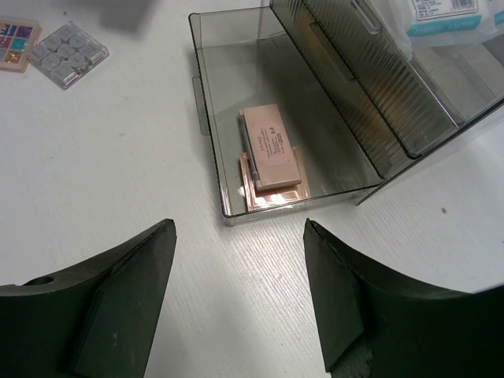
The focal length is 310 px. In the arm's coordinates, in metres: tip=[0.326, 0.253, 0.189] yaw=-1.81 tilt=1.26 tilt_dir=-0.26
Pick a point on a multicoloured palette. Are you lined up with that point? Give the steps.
Multicoloured palette: pixel (20, 35)
Going straight down, the gripper lands at: (230, 272)
Gap right in the image ≈ -0.271 m
Gap up in the image ≈ 0.278 m
Image right, in the arm's axes = (cos(yaw), sin(yaw)) = (cos(-1.81), sin(-1.81)) = (-0.237, -0.972)
Image up, in the arm's axes = (-sin(yaw), cos(yaw)) = (0.972, -0.237)
Move = gap right × image right + gap up × image up = -0.271 × (-0.237, -0.972) + 0.278 × (0.972, -0.237) = (0.334, 0.198) m
New position = tip + move = (0.326, 0.253) + (0.334, 0.198) = (0.660, 0.451) m
Distance to move = √(0.334² + 0.198²) = 0.388 m
Lined up (within 0.02 m)? 0.388 ≥ 0.02, so no
